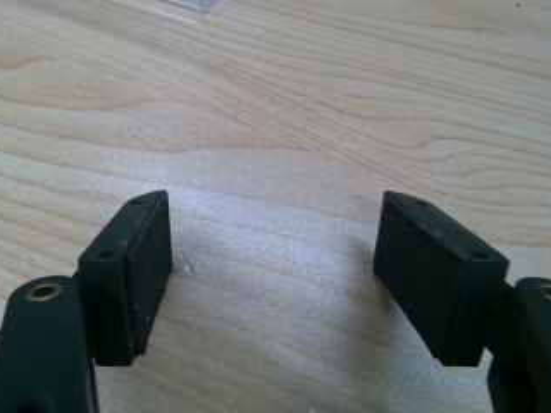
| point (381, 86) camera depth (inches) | 5.9 |
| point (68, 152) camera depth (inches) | 4.9 |
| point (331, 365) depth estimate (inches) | 4.0 |
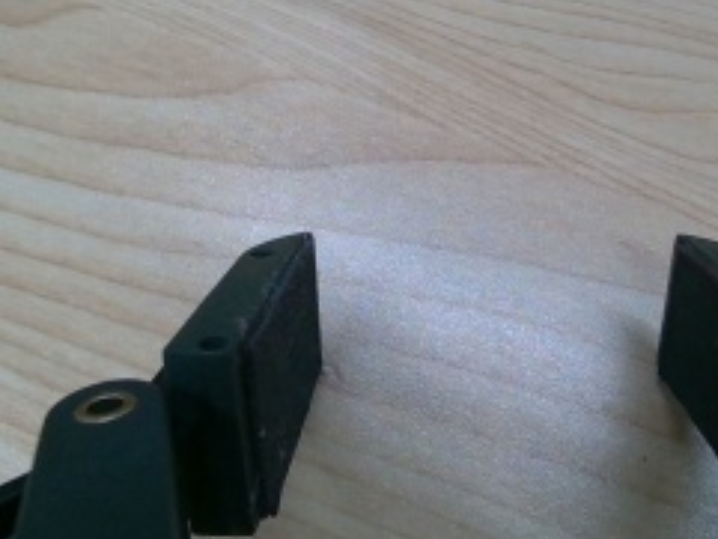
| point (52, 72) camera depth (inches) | 5.9 |
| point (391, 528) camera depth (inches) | 4.0 |
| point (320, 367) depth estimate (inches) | 4.5 |
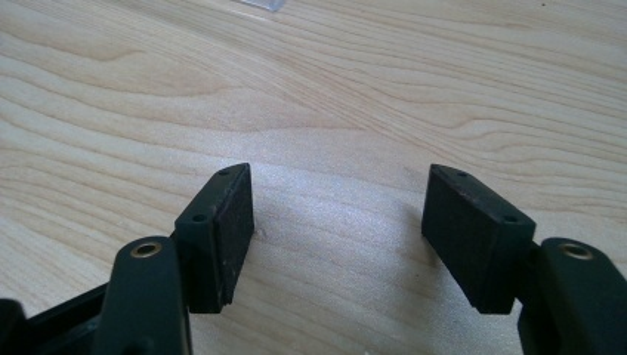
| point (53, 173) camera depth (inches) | 4.8 |
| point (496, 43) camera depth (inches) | 6.2 |
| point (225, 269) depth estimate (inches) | 2.8 |
